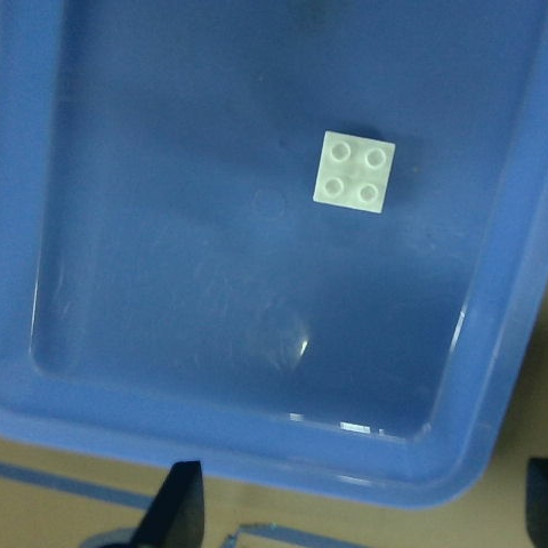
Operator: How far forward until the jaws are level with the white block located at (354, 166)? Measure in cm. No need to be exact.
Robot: 10
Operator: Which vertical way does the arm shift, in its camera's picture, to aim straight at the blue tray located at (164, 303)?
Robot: up
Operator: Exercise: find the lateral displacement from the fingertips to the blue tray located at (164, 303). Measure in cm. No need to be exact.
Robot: left: 10
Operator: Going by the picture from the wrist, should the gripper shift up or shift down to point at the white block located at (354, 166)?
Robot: up
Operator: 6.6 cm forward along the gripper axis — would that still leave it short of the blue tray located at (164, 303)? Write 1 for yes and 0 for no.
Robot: 1
